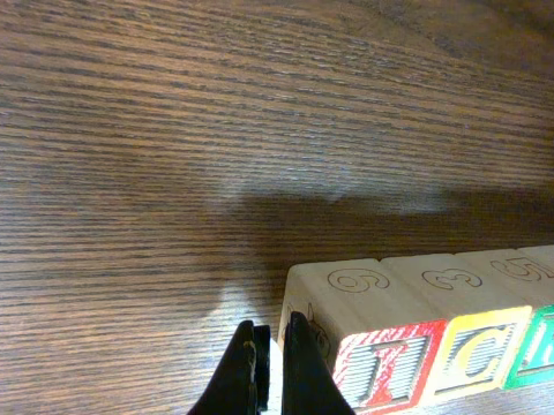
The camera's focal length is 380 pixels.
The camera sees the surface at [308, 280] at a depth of 10.0 centimetres.
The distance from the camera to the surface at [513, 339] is 10.2 centimetres.
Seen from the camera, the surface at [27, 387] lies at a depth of 9.3 centimetres.
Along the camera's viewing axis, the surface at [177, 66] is 7.8 centimetres out.
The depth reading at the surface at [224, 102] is 8.4 centimetres.
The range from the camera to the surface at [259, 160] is 9.2 centimetres.
